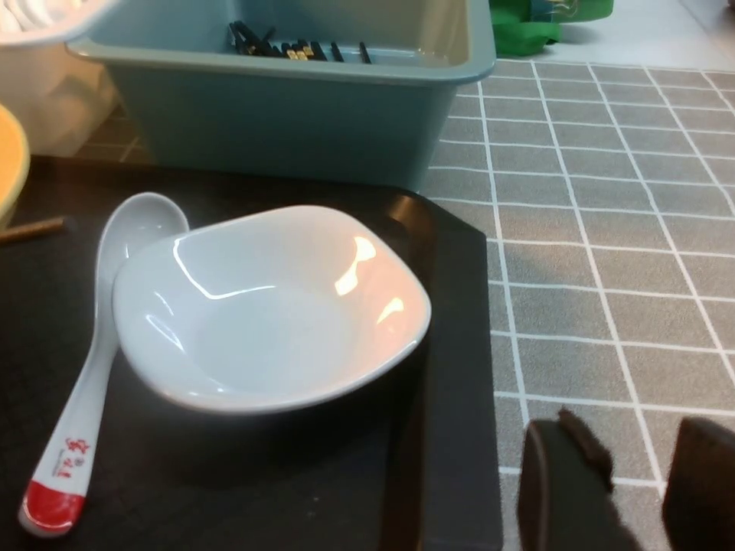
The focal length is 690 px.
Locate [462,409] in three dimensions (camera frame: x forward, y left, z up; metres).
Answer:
(0.254, -0.035, -0.049)

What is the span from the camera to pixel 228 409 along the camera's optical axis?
244 millimetres

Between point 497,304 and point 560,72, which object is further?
point 560,72

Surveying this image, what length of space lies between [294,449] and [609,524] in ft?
0.663

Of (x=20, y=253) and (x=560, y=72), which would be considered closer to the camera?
(x=20, y=253)

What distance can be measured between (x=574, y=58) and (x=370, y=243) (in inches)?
15.31

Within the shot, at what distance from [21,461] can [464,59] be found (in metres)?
0.291

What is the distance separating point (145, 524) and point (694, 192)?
37.8 centimetres

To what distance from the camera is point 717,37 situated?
683 mm

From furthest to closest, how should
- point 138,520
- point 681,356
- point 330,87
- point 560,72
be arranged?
point 560,72 > point 330,87 > point 681,356 > point 138,520

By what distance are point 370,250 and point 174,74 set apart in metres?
0.146

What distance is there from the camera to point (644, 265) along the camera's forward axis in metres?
0.383

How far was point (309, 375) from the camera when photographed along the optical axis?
0.965 ft

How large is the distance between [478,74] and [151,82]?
17.2cm

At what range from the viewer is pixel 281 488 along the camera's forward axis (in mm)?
257

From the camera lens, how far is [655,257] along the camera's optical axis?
1.278 feet

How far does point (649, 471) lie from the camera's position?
0.899 feet

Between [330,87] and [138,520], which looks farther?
[330,87]

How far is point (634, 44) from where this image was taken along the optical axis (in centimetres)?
65.6

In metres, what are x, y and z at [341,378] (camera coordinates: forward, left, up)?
(0.266, 0.010, -0.040)

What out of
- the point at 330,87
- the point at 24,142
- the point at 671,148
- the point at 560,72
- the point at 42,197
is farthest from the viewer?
the point at 560,72

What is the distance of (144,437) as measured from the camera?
27.5 cm

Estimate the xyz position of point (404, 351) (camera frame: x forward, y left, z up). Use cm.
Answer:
(26.9, -1.4, -3.0)
